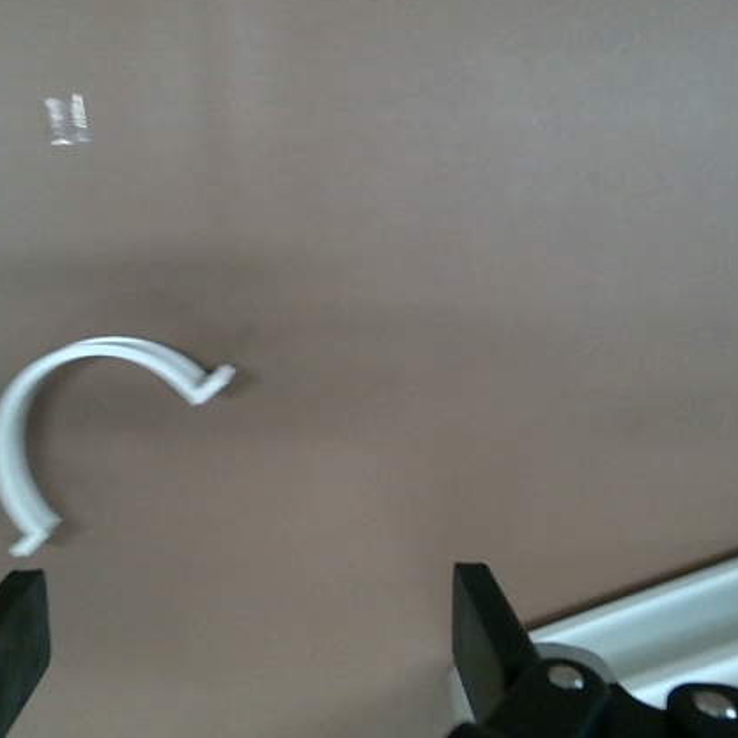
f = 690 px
Operator: how far is the white C-shaped clip away from the gripper tips
Robot: 286 mm
